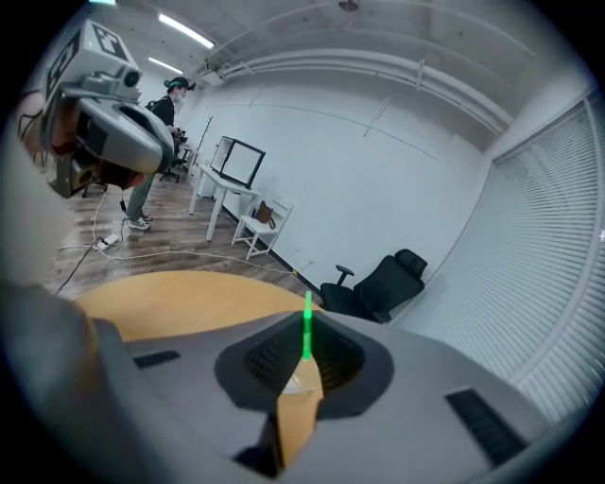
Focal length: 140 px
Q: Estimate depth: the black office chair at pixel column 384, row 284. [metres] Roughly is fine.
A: 1.3 m
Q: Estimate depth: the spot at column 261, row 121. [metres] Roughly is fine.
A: 2.1 m
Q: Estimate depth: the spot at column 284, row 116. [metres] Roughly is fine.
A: 2.0 m
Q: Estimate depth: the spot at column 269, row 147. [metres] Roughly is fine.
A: 2.1 m
